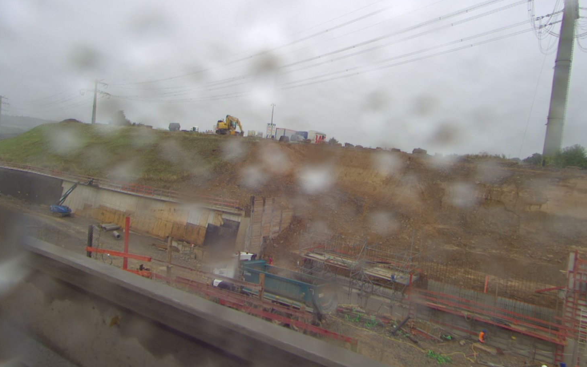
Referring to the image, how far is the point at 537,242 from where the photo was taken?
1816 inches

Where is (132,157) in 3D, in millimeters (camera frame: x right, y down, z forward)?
(-30361, -4670, 72978)

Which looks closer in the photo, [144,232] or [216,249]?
[216,249]

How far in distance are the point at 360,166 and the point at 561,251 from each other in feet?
89.8

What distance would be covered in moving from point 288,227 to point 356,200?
1051 cm

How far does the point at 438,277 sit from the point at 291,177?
2538 cm

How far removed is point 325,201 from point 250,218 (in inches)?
582

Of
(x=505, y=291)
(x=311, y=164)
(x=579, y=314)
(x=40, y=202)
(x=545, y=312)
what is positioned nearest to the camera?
(x=579, y=314)

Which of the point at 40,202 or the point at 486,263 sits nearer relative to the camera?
the point at 486,263

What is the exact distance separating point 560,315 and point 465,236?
18400mm

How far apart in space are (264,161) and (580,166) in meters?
46.0

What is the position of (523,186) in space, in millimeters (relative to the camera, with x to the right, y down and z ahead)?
(29994, 363, 53295)

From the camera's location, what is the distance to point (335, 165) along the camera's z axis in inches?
2490

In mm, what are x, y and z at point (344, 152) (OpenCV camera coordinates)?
(8268, -4812, 64860)

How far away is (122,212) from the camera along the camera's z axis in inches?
2261

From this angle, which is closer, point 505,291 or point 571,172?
point 505,291

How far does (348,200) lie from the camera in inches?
2206

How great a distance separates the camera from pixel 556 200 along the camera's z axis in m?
49.8

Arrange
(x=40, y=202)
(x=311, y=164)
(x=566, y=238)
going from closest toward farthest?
(x=566, y=238) → (x=311, y=164) → (x=40, y=202)

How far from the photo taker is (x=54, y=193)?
71705 millimetres

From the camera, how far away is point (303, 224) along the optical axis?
52.7 m

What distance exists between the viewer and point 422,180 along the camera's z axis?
5614 cm

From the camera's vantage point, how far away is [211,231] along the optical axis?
46.8m
